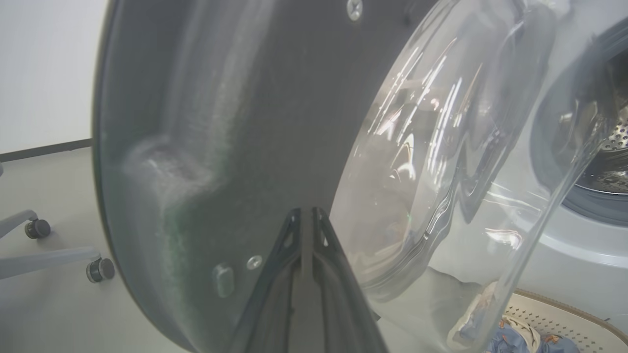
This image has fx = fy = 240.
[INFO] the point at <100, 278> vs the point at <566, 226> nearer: the point at <566, 226>
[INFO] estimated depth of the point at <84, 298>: 653 millimetres
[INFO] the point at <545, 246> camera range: 443 millimetres
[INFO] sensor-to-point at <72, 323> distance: 595 millimetres
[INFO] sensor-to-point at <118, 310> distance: 624 millimetres
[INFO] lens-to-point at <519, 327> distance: 444 millimetres
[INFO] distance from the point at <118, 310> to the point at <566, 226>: 1029 millimetres
